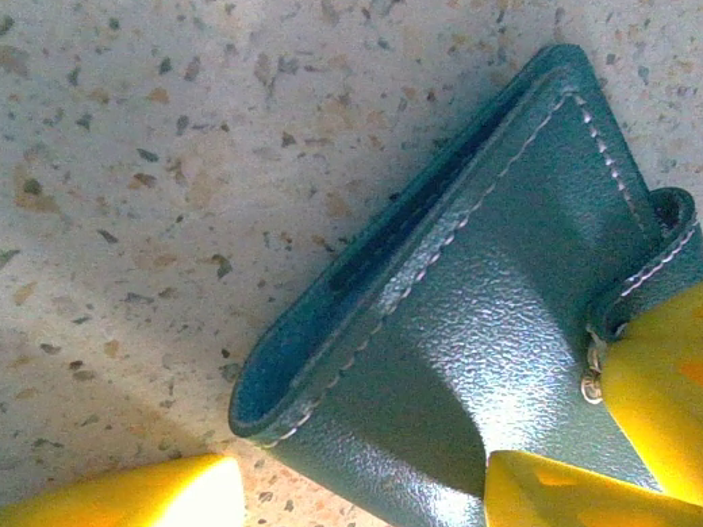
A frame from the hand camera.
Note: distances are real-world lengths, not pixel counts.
Operator: Calculate the distance from the point at (180, 24) to the point at (395, 400).
Robot: ~5.7 cm.
Operator: Tell me which of the point at (180, 24) and the point at (471, 120) is more distant from the lens.
Robot: The point at (471, 120).
Operator: how far apart the point at (488, 283) and the point at (510, 93)
Robot: ~3.1 cm.
Operator: At what distance from the camera does the point at (395, 400) appear?
Robot: ~7.5 cm.
